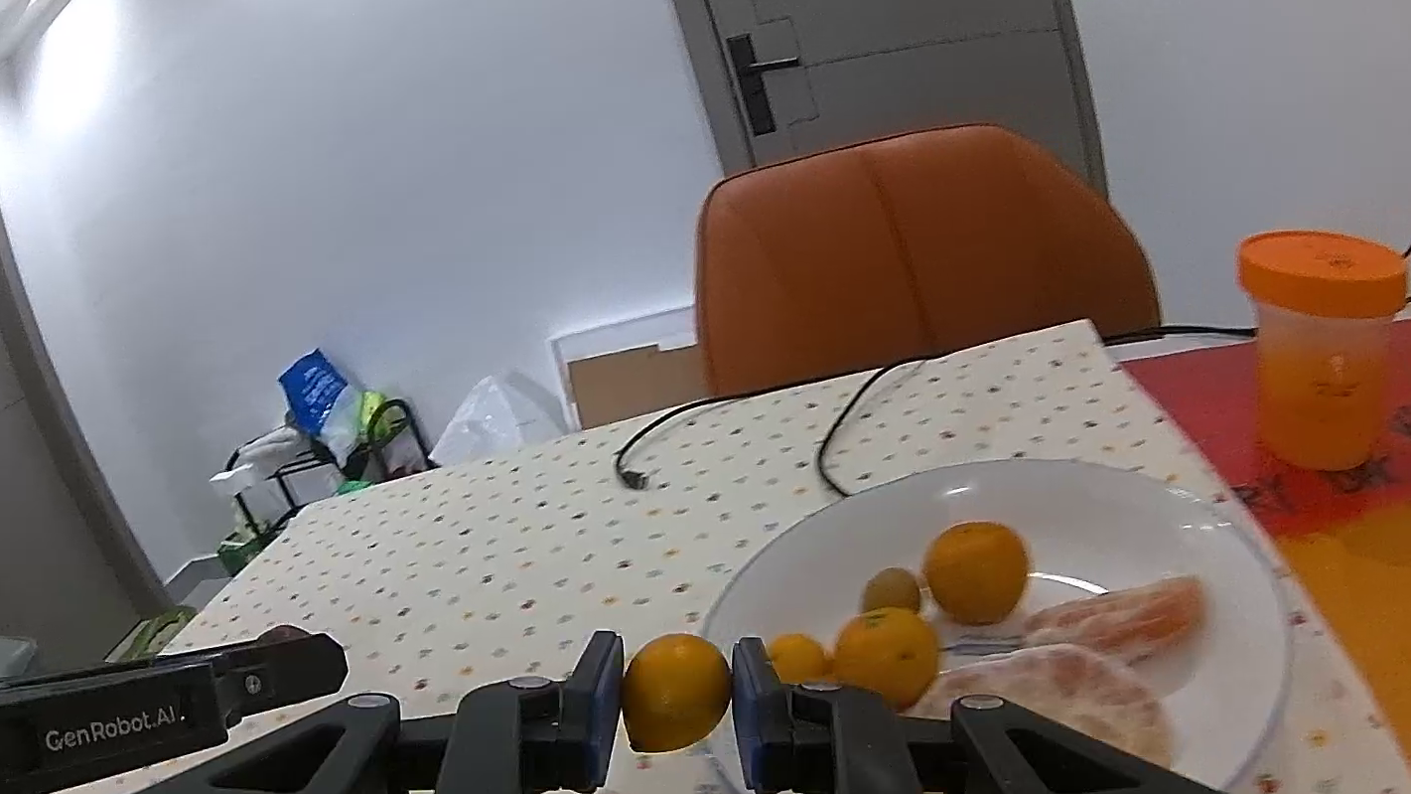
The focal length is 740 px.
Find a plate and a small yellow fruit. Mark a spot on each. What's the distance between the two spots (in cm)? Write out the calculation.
Plate: pixel (1094, 528), depth: about 27.1 cm
Small yellow fruit: pixel (674, 685), depth: about 12.1 cm
Difference across the image: about 17.0 cm
Depth difference = 27.1 - 12.1 = 15.0 cm
Straight-line distance = sqrt(difference across the image^2 + depth difference^2) = sqrt(17.0^2 + 15.0^2) = 22.7 cm
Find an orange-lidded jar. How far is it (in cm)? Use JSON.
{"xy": [1309, 415], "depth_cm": 27.4}
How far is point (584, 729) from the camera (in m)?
0.10
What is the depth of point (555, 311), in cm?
181.0
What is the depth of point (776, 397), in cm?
54.4
